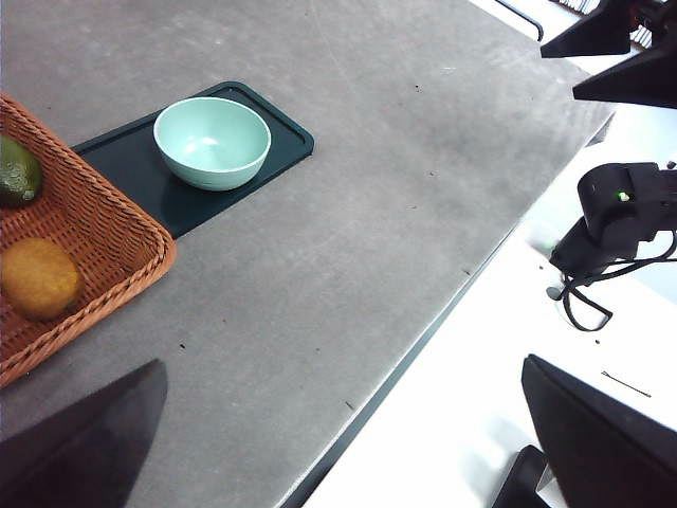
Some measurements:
For someone looking through this camera's viewfinder, is the wicker basket near [123, 251] on their left or right?
left
Is a left pan the correct fix for the green fruit near [19, 168] being off-centre?
yes
After turning this image 90 degrees to the left, is the green fruit near [19, 168] in the bottom or top half?
bottom
Should a rope on the wicker basket near [123, 251] be pulled rightwards to centre it in the frame?
yes
